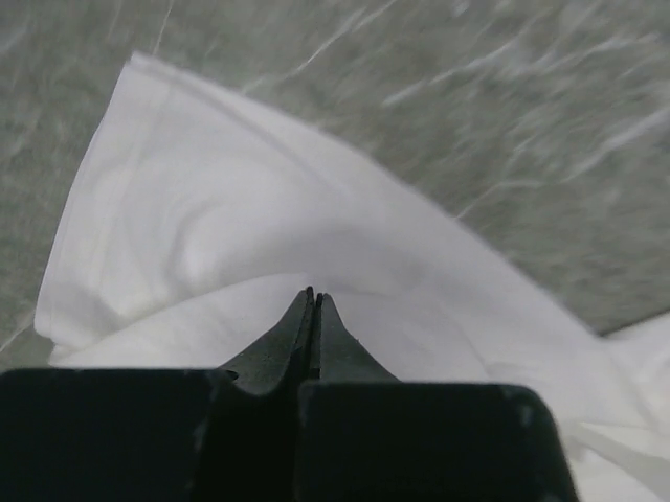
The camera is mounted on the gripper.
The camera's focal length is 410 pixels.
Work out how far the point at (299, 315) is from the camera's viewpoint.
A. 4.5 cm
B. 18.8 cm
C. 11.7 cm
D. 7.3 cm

C

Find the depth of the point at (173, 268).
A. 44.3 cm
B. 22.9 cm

B

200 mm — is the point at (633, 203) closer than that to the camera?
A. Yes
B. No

B

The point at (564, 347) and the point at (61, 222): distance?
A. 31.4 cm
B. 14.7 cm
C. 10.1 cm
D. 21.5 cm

A

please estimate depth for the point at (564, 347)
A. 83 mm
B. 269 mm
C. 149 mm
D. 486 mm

B

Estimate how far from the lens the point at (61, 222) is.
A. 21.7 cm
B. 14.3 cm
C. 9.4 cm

A

